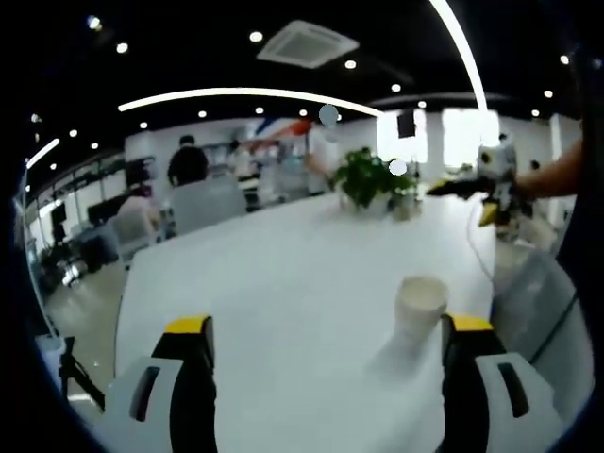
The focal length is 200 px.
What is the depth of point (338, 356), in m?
0.266
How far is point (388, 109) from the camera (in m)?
5.045
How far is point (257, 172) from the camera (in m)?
4.026
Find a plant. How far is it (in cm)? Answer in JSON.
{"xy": [363, 176], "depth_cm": 78.8}
